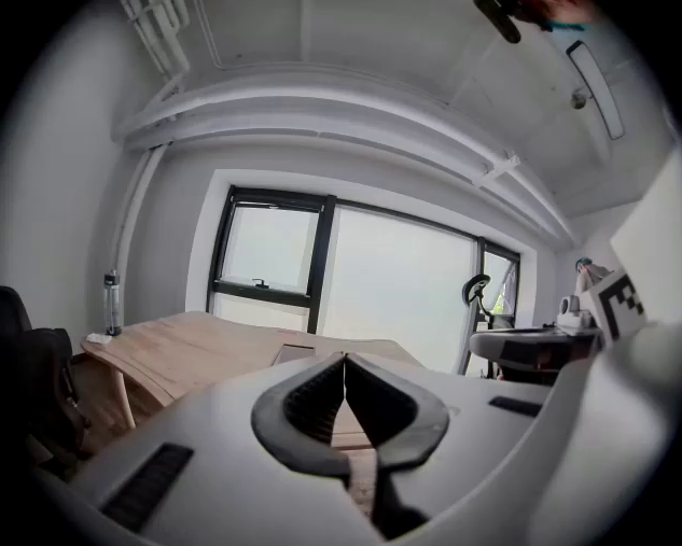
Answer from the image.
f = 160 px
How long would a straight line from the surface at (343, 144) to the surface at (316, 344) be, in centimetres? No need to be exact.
131 cm

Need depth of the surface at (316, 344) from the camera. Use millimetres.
811 mm

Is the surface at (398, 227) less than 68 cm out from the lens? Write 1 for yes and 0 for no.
0

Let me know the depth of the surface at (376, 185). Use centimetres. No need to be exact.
108 cm

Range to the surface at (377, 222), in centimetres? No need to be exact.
143 cm

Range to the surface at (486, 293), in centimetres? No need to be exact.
153 cm

